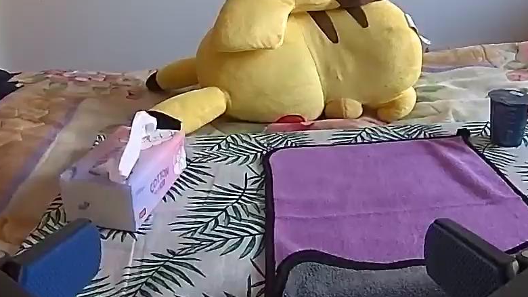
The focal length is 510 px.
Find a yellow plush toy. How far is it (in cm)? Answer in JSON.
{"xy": [281, 51], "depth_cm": 77.1}
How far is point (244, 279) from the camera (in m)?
0.40
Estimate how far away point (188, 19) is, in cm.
176.1
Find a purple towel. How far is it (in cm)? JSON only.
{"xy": [349, 207], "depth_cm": 49.4}
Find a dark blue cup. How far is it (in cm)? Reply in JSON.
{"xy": [511, 106], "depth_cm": 60.3}
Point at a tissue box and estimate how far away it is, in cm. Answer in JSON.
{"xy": [109, 204], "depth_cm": 46.5}
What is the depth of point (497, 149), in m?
0.62
